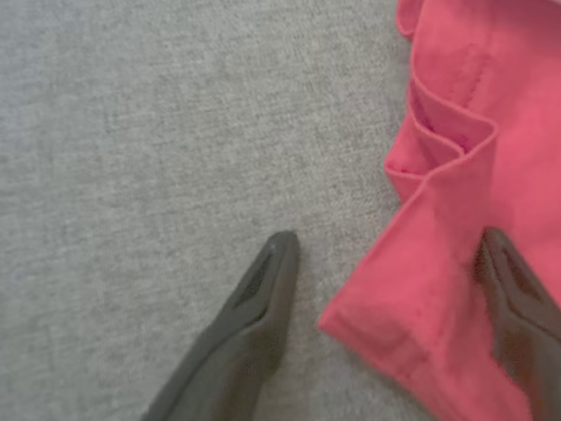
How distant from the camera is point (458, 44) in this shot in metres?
0.099

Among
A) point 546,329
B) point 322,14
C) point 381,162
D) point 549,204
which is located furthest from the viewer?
point 322,14

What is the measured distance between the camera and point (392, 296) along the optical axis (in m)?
0.075

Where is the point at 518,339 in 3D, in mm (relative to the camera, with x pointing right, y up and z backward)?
(41, -22, -71)

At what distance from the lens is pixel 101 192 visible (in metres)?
0.112

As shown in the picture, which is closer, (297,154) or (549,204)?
(549,204)

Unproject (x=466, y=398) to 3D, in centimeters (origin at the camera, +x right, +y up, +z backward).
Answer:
(3.3, -3.4, -7.6)

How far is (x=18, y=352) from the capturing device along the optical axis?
0.325 feet

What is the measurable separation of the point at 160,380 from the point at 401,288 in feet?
0.167

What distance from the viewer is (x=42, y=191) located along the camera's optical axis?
0.113 metres

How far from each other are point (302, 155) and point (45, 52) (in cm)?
7.3

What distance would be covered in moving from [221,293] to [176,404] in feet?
0.107

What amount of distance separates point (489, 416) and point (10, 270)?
0.100 meters

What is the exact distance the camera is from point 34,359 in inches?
3.87

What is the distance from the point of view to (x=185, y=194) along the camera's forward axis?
0.361 ft

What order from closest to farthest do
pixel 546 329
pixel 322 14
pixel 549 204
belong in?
pixel 546 329, pixel 549 204, pixel 322 14

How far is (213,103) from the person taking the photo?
120 mm

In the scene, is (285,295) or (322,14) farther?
(322,14)

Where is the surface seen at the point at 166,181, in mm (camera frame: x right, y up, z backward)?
(-25, 7, -112)

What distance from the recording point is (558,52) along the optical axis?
0.098 m

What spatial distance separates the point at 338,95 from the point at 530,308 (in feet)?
0.238

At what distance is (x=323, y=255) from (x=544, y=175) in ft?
0.175

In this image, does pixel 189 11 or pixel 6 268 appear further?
pixel 189 11
